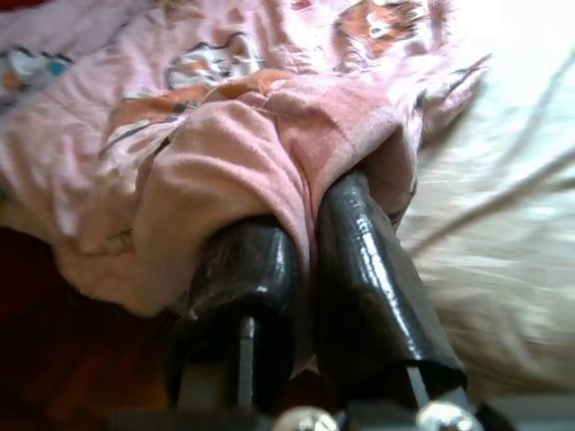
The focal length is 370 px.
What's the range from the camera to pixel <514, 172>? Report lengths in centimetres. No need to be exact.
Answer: About 46 cm from the camera.
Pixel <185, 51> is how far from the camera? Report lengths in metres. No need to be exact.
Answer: Roughly 0.64 m.
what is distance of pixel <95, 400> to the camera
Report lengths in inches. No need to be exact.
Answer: The depth is 31 in.
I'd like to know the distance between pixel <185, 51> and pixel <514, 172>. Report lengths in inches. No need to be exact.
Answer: roughly 22 in
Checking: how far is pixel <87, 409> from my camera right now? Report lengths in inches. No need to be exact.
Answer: About 31 in from the camera.
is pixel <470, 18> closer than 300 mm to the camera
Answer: No.
